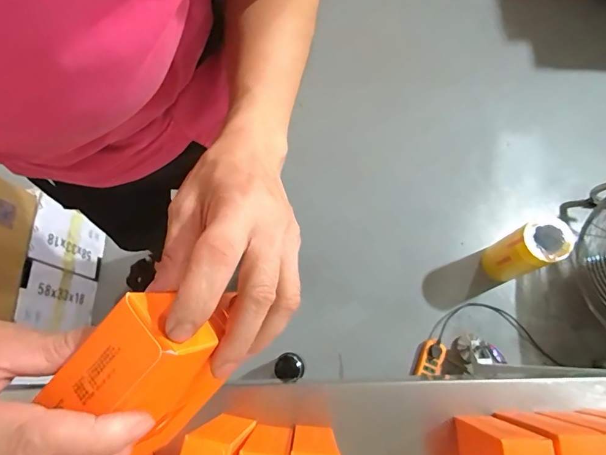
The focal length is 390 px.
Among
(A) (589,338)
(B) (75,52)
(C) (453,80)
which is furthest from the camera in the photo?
(C) (453,80)

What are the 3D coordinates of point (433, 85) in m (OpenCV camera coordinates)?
(0.499, -0.543, 1.472)

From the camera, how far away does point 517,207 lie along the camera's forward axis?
1.26m

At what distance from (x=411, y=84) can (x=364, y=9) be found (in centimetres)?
38.1

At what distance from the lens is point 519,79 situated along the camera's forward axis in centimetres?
136.3

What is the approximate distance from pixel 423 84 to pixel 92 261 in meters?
1.34

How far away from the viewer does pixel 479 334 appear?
113.7 centimetres

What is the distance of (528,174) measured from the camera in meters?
1.30

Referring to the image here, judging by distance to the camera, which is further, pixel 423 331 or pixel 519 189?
pixel 519 189

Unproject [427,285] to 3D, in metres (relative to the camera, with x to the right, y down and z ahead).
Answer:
(0.430, 0.199, 1.330)

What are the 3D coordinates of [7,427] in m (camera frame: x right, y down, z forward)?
(-0.115, 0.078, 0.149)

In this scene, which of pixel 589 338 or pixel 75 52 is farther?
pixel 589 338

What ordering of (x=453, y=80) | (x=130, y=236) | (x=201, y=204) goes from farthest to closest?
(x=453, y=80)
(x=130, y=236)
(x=201, y=204)

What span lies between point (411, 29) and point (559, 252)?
1047mm

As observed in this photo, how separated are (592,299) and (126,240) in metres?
1.16

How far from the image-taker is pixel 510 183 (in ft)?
4.27

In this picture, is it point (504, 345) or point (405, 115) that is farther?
point (405, 115)

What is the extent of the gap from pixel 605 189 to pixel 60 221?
5.142 ft

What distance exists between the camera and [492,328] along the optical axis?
1139 mm

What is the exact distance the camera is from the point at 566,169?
127.2 centimetres

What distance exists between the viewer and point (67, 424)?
155 mm

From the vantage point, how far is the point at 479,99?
4.552 ft

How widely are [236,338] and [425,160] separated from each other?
4.601 ft
